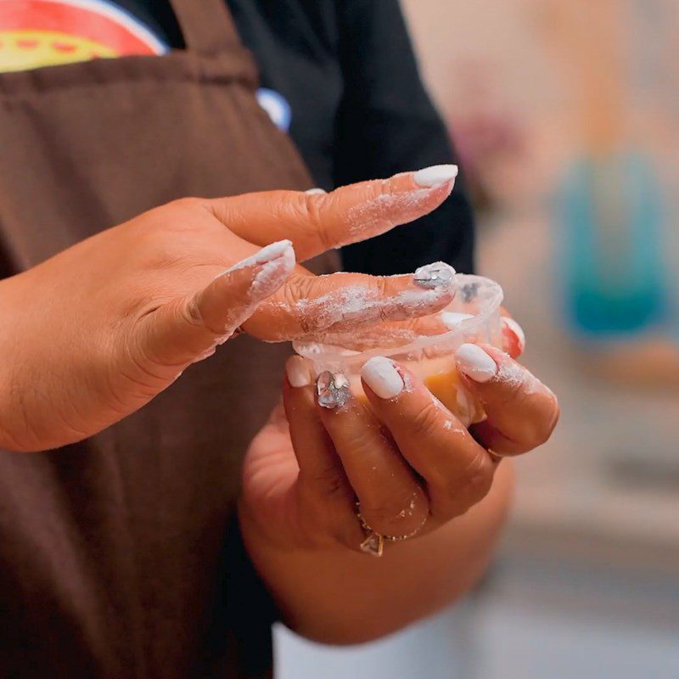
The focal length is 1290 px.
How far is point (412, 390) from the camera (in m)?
0.409
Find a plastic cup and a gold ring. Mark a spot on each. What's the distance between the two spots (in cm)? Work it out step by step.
Plastic cup: pixel (423, 348), depth ≈ 43.1 cm
Gold ring: pixel (378, 538), depth ≈ 45.2 cm
Offset across the image ≈ 6.8 cm
Depth offset = 45.2 − 43.1 = 2.1 cm
Straight-line distance = √(offset across the image² + depth offset²) = √(6.8² + 2.1²) = 7.1 cm
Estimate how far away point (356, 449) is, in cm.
41.9
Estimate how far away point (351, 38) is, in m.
0.602
